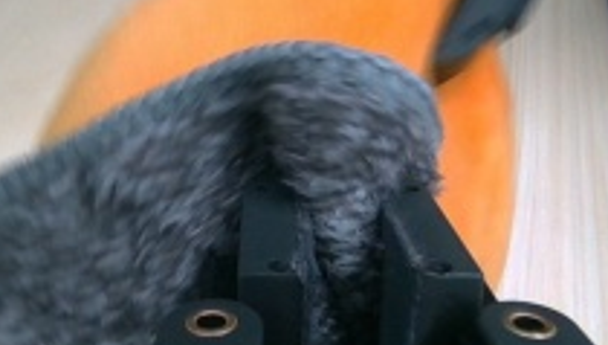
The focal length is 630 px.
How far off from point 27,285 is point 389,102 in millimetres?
62

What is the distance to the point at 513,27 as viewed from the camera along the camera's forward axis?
13.3 cm

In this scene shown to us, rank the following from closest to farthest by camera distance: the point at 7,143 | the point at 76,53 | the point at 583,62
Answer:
the point at 7,143 < the point at 76,53 < the point at 583,62

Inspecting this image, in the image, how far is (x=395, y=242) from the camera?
0.281ft

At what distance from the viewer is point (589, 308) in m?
0.226

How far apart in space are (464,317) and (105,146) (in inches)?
2.18

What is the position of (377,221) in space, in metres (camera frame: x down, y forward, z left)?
(0.007, 0.093, -0.011)

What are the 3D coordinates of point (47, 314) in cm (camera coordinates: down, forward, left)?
(2.2, 9.6, 4.0)

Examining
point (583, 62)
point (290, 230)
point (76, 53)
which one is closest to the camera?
point (290, 230)

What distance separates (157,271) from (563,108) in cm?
23.3

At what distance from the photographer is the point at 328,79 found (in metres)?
0.089

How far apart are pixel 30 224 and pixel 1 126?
156mm

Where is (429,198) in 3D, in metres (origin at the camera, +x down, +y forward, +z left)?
(0.004, 0.094, -0.019)

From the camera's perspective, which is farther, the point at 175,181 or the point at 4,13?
the point at 4,13

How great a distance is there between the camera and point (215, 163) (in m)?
0.095

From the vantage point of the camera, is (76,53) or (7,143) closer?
(7,143)

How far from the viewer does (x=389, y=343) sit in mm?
86

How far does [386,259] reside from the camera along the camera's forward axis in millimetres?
90

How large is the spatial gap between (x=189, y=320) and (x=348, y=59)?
4.2 centimetres

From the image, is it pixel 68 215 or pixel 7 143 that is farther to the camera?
pixel 7 143

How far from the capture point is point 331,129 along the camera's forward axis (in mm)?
91

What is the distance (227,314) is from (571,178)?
8.74 inches

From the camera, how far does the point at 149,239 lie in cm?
9.7
